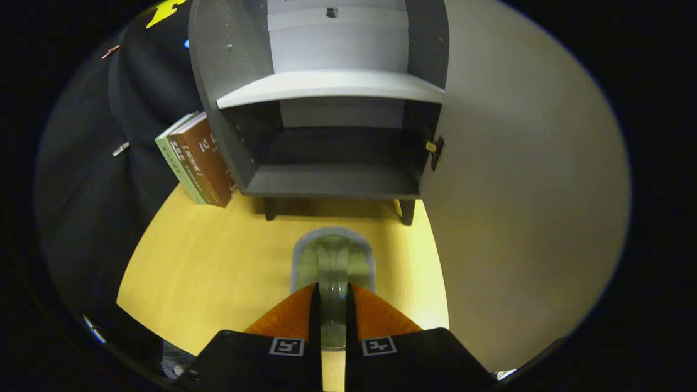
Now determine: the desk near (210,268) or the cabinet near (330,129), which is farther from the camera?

The cabinet

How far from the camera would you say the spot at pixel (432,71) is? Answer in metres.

0.285 m

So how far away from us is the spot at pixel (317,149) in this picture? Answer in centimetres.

45.8 cm

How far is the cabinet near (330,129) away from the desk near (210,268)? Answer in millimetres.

490 mm

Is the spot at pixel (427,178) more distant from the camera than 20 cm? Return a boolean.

True

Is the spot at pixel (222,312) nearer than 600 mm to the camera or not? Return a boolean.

True

